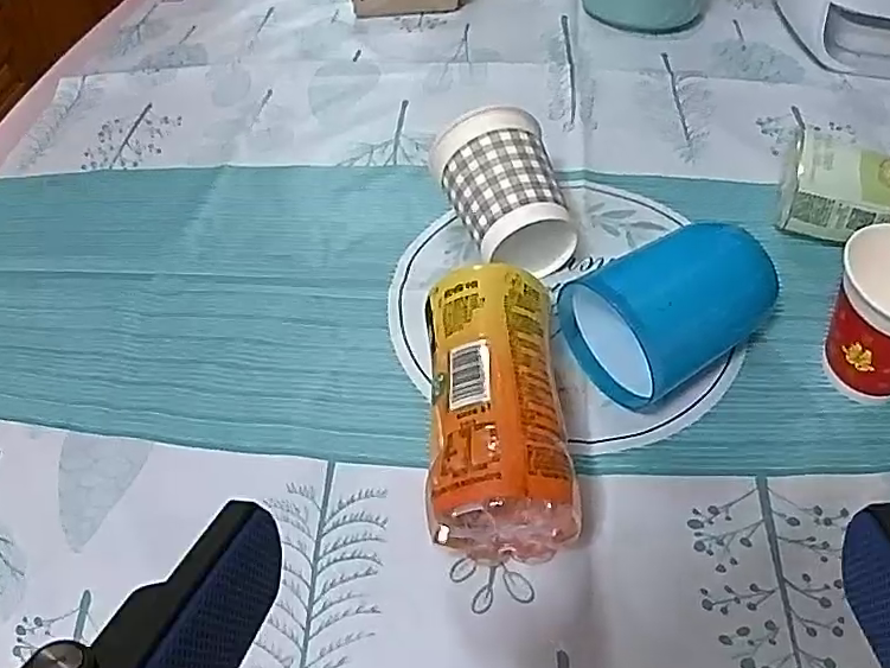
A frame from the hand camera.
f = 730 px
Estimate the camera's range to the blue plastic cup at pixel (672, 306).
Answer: Approx. 33.5 cm
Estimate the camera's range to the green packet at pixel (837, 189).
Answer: Approx. 40.8 cm
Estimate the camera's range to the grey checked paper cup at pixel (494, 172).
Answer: Approx. 39.1 cm
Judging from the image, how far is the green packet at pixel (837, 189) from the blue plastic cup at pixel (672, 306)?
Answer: Approx. 15.3 cm
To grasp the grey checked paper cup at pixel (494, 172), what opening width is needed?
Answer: Approx. 5.7 cm
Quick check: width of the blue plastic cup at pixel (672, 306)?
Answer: Approx. 6.6 cm
